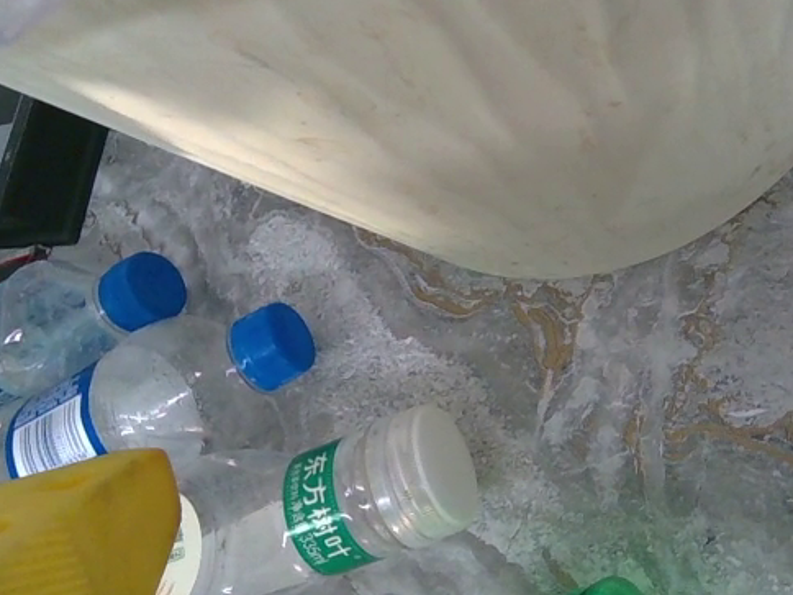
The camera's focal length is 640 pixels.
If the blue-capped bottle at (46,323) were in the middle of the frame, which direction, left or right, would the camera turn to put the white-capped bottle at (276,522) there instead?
right
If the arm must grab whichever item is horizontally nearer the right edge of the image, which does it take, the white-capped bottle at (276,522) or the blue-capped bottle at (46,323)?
the white-capped bottle
